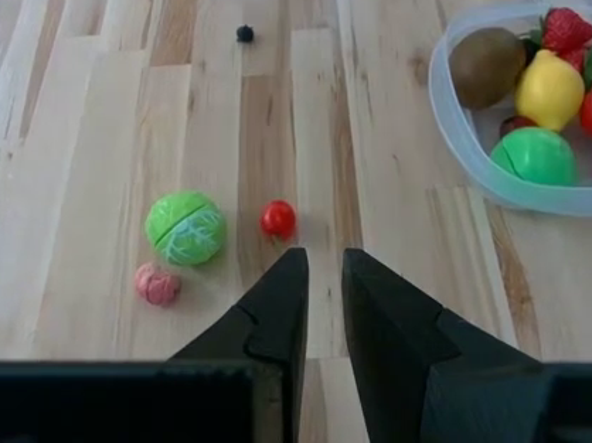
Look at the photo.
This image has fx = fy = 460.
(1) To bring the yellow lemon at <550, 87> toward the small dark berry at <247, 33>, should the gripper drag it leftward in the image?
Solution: Yes.
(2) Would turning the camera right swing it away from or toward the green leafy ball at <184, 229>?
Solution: Away from.
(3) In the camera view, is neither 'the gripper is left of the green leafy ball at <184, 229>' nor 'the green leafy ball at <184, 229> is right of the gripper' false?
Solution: No.
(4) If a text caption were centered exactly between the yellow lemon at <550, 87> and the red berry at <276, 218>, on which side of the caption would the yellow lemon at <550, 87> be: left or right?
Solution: Right.
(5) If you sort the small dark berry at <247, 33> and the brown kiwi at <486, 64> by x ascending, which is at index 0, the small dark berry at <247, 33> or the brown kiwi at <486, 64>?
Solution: The small dark berry.
